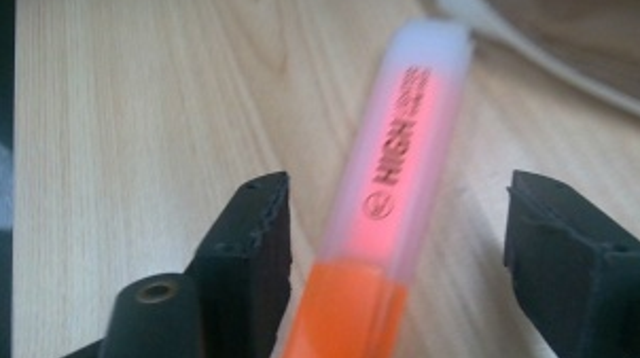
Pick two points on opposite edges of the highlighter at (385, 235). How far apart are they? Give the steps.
Physical span ≈ 2.3 cm
Opposite edges: (329, 219), (419, 245)
Span in pixels = √((419 - 329)² + (245 - 219)²) = 94 px
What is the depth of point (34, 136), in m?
0.16
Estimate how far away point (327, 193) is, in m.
0.13
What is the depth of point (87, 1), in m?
0.19
